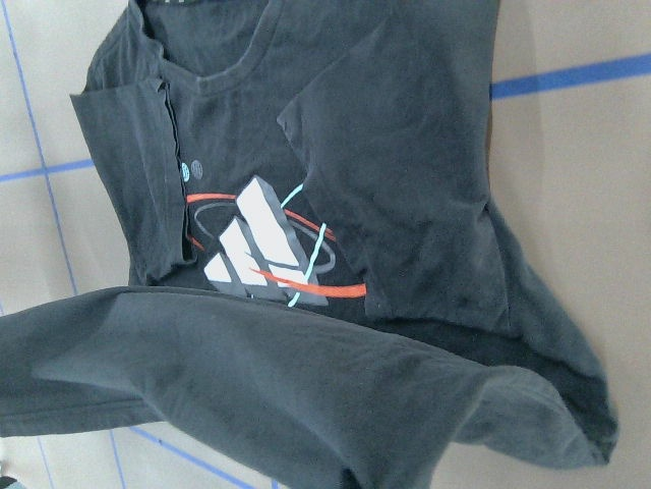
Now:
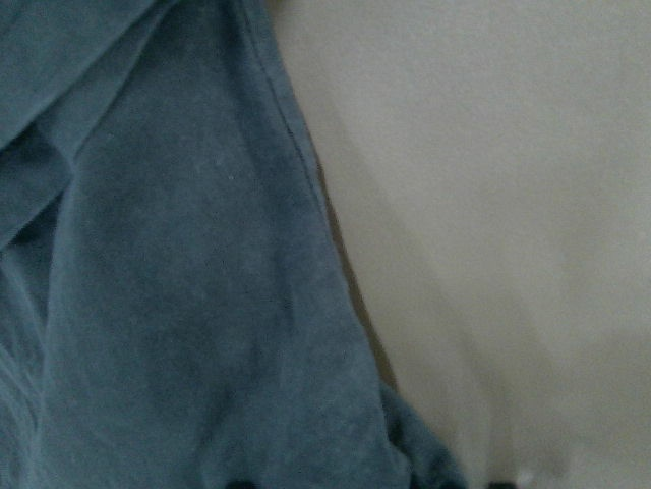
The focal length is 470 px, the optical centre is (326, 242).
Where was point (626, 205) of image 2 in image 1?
out of view
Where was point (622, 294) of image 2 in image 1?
out of view
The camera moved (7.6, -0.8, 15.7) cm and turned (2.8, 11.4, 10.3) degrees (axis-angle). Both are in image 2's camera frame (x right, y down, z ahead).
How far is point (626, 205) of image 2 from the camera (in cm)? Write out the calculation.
Same point in image 1: out of view, so can't triangulate
Estimated depth: about 10.5 cm
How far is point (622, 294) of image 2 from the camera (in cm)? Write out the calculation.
Same point in image 1: out of view, so can't triangulate
Estimated depth: about 11.1 cm
